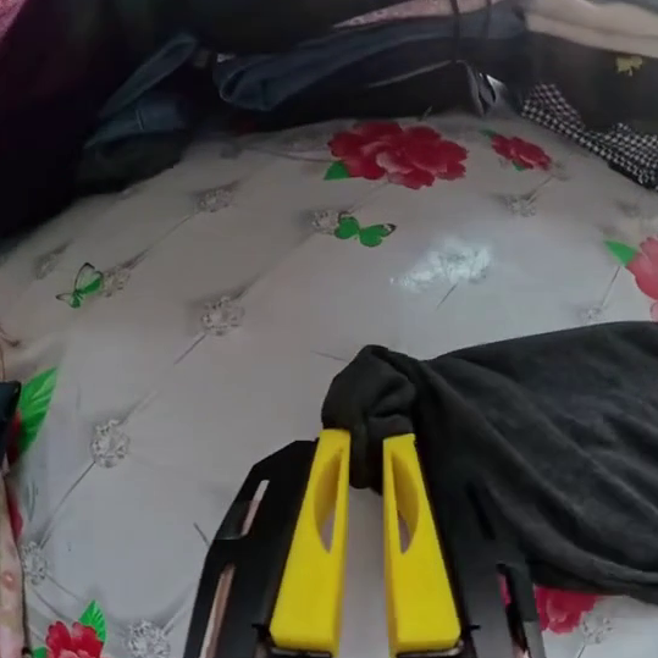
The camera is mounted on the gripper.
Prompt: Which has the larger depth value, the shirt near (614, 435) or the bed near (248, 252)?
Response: bed

